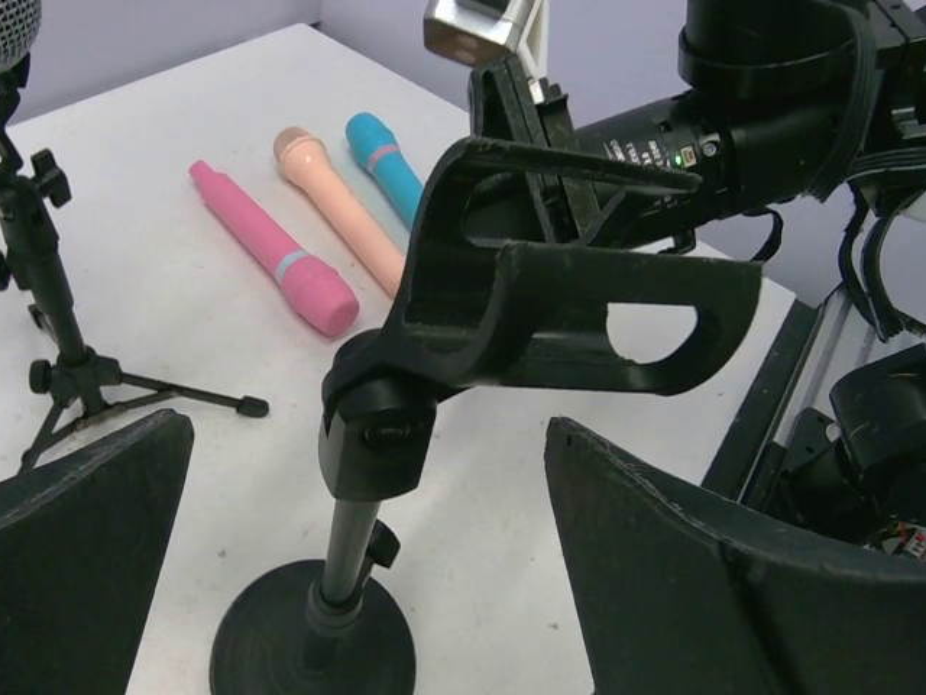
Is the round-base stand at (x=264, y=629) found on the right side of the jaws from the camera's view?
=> no
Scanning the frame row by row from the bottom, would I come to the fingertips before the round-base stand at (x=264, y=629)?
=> no
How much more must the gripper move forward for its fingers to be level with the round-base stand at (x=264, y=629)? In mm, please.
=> roughly 21 millimetres
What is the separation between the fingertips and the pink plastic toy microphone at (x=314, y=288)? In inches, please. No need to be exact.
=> roughly 14 inches
